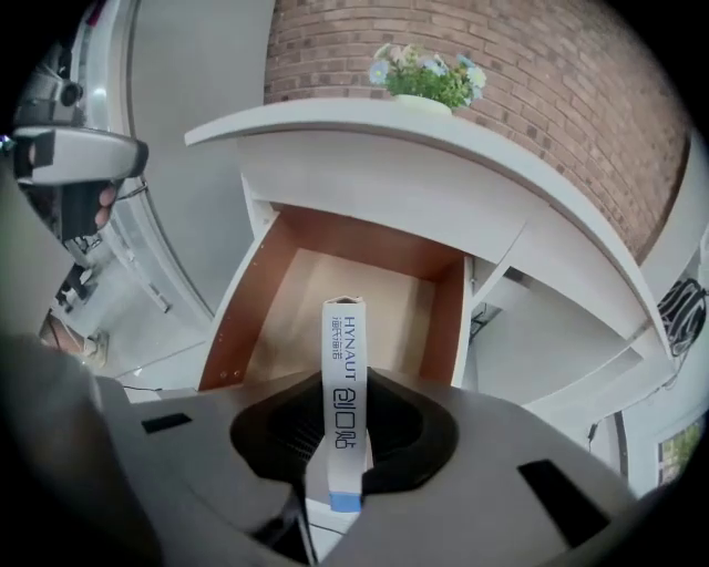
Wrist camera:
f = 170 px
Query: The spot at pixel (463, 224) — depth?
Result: 12.5 centimetres
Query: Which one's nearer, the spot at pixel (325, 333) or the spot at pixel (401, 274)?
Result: the spot at pixel (325, 333)
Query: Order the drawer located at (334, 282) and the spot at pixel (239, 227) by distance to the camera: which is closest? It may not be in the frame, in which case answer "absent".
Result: the drawer located at (334, 282)
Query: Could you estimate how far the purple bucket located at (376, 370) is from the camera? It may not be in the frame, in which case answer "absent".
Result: absent
